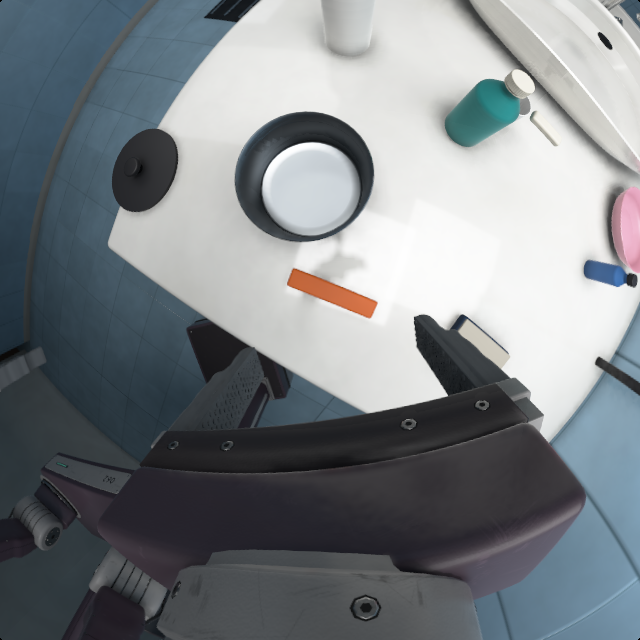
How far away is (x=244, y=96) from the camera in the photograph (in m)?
0.33

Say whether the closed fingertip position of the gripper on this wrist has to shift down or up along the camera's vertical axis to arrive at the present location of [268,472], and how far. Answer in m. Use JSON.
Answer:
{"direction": "down", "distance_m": 0.017}

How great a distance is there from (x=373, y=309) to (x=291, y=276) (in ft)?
0.44

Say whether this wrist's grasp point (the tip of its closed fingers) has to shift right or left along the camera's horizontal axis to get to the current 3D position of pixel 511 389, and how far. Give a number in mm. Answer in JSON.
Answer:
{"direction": "right", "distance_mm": 54}

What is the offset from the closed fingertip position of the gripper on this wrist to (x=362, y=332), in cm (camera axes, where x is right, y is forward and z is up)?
(5.7, 24.3, -0.1)

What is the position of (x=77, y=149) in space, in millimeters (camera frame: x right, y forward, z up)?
(-1748, 1111, 1229)

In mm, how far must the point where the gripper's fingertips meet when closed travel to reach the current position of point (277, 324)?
261

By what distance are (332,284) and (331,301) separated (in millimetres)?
26

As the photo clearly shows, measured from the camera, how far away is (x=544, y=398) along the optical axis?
443 millimetres

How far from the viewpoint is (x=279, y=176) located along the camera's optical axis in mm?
361

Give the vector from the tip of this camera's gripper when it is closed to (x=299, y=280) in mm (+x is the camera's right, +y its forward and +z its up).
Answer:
(-41, 217, 78)

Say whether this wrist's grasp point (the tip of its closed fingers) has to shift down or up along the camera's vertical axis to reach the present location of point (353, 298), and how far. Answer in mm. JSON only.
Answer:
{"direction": "up", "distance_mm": 52}

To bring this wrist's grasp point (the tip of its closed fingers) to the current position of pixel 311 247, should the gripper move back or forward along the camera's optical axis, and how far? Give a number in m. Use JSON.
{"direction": "forward", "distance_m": 0.210}

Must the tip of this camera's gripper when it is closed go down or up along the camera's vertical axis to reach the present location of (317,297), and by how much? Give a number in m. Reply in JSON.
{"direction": "up", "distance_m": 0.053}

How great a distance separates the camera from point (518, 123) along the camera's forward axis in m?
0.30

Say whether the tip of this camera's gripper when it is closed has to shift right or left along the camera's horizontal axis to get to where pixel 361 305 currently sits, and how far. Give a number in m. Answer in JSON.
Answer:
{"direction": "right", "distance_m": 0.052}

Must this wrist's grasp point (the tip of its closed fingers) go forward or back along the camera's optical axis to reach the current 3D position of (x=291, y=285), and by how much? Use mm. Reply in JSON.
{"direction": "forward", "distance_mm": 221}

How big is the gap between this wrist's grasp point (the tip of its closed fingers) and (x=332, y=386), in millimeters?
291

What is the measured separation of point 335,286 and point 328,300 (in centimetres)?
2.4

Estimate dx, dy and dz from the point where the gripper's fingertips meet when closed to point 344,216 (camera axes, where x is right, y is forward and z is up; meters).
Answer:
(0.025, 0.188, 0.169)
